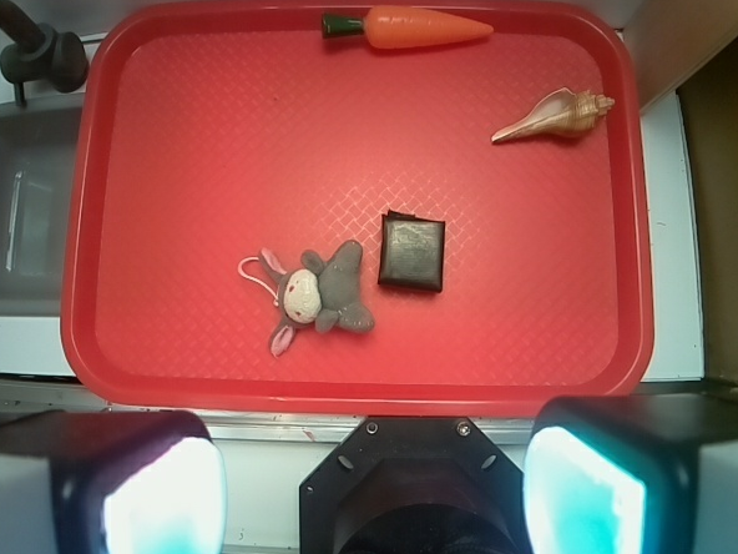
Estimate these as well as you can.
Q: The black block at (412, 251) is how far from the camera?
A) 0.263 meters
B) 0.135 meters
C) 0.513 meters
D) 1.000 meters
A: A
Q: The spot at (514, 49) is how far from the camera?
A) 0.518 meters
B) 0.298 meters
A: B
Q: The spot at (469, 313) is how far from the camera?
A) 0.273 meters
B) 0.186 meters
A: A
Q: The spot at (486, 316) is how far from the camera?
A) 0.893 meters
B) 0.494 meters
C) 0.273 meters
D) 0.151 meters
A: C
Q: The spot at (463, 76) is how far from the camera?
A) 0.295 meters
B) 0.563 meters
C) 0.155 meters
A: A
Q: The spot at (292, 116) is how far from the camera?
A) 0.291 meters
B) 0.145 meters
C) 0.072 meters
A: A
